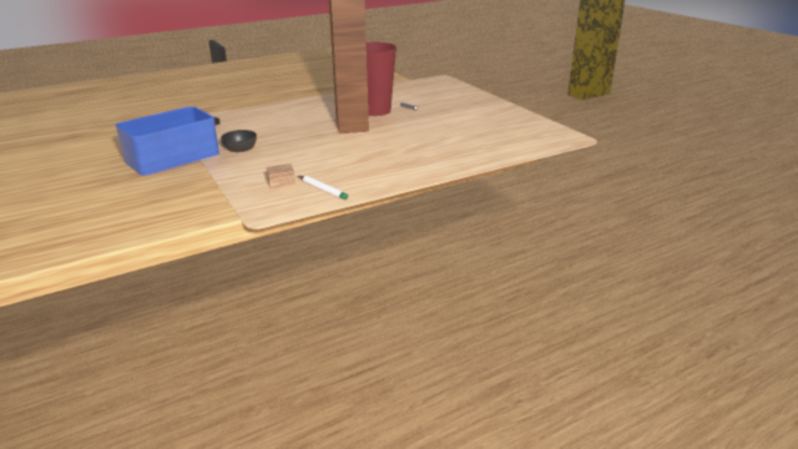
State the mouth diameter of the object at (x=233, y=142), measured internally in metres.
0.049 meters
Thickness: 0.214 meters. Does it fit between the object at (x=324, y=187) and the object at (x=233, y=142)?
No
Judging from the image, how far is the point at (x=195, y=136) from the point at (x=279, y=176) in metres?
0.162 meters
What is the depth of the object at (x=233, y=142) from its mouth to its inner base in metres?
0.016 meters
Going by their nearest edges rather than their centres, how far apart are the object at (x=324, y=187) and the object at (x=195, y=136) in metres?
0.151 meters
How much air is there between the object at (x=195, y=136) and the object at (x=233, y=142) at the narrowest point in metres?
0.006 meters
